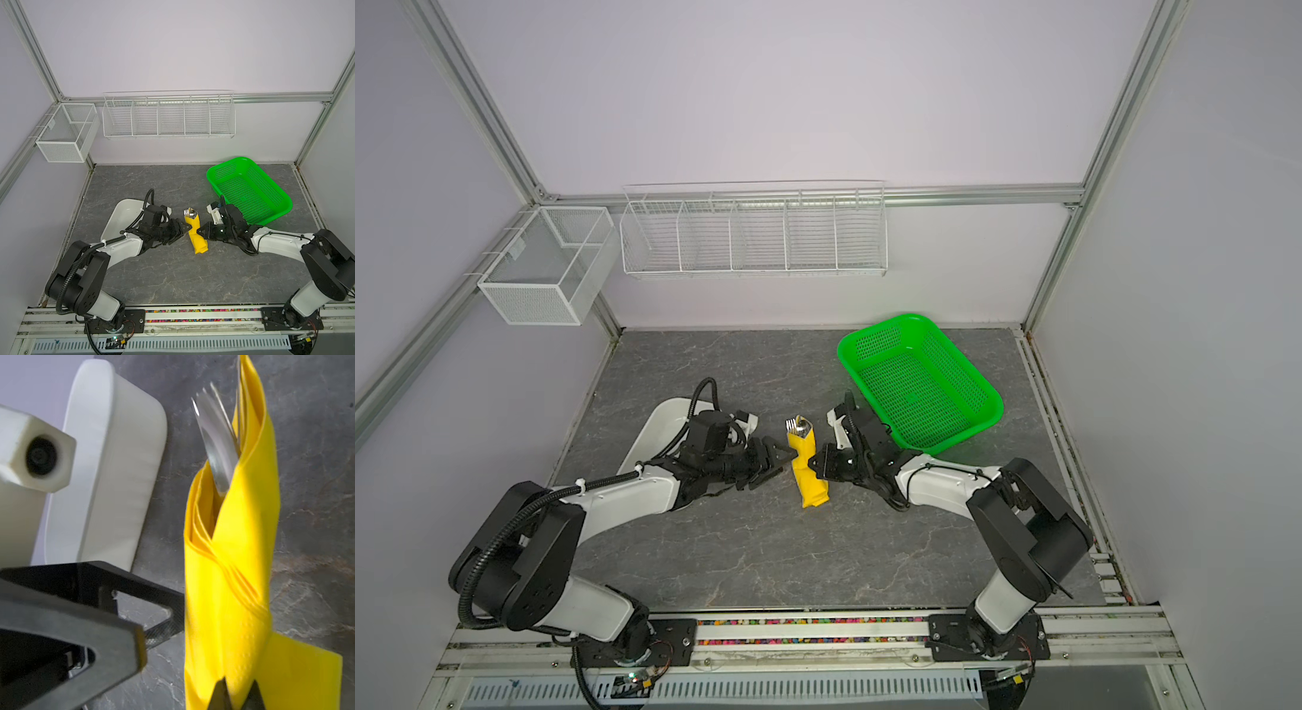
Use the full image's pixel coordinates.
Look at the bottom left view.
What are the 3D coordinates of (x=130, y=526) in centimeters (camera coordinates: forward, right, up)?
(31.1, -4.6, 0.6)

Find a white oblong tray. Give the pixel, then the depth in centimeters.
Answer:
[112, 478], 27.9 centimeters

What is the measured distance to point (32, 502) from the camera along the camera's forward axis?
170 mm

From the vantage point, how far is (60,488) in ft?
0.542

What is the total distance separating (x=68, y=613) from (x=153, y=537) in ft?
0.655

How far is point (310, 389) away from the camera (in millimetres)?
156

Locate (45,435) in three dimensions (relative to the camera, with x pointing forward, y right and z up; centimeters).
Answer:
(15.1, -6.2, 4.5)

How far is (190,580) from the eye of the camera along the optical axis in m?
0.095

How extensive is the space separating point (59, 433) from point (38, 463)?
0.018 metres

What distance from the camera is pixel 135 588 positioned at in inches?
6.61

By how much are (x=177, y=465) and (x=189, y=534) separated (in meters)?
0.191

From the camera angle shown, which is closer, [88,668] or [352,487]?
[88,668]

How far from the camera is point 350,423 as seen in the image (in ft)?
0.435

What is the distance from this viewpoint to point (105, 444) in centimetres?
26.1

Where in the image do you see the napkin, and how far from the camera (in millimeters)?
(232,582), 81 millimeters

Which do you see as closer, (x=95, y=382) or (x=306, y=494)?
(x=306, y=494)

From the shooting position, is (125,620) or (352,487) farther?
(352,487)

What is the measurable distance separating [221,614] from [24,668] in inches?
3.79

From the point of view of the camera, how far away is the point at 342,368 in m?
0.140
